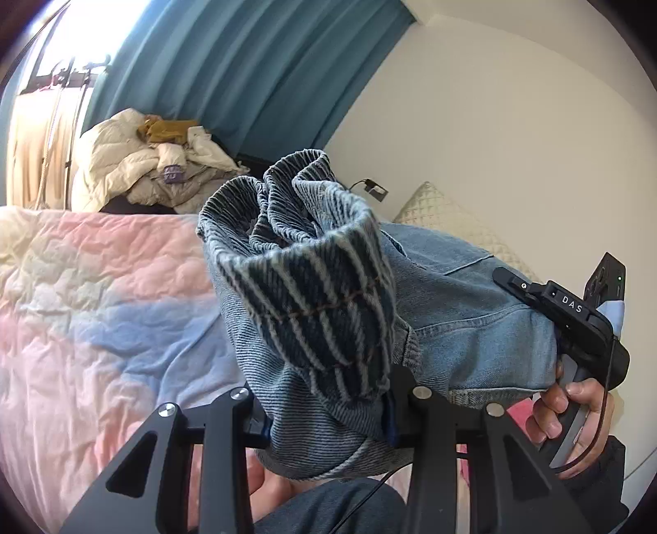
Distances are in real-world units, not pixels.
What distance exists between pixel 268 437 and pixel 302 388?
0.021 meters

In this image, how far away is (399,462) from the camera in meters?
0.081

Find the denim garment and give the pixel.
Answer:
[451,312]

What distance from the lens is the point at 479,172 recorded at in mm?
1115

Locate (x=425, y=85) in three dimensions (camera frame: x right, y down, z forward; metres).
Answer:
(0.668, -1.346, 1.257)

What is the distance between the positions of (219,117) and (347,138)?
0.961 meters

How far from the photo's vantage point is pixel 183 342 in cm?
38.5

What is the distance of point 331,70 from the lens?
134.1cm

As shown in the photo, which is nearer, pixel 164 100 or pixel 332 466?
pixel 332 466

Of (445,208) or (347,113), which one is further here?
(347,113)

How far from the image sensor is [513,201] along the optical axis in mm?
1003

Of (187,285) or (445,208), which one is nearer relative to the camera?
(187,285)

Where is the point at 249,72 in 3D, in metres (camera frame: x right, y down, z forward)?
(-0.474, -1.254, 1.080)

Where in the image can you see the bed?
[82, 312]

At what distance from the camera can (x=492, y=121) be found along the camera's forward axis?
3.329 ft

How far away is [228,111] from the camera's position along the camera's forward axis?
3.993 feet

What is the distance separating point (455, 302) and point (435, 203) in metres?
1.249

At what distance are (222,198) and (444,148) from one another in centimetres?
155.4

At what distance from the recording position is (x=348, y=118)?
1.694 meters
